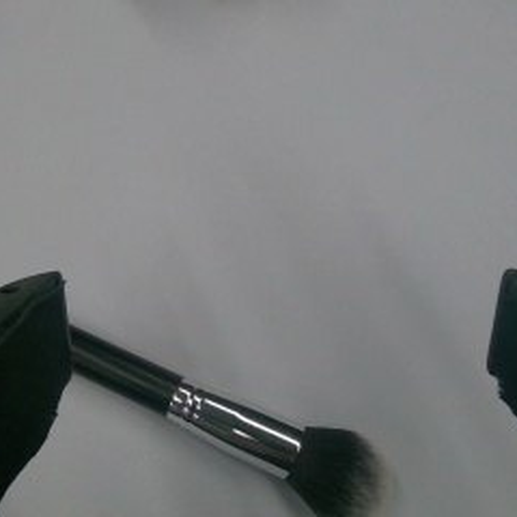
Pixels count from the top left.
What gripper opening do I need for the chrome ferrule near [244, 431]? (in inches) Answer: 0.6 inches, roughly.
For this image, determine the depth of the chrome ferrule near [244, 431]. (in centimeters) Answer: Close to 17.2 centimeters.
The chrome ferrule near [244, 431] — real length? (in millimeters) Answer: It measures roughly 50 millimeters.
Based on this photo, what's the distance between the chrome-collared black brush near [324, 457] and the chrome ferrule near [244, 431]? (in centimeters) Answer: 3.0 centimeters or so.
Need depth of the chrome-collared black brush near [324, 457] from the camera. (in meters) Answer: Its depth is about 0.168 meters.
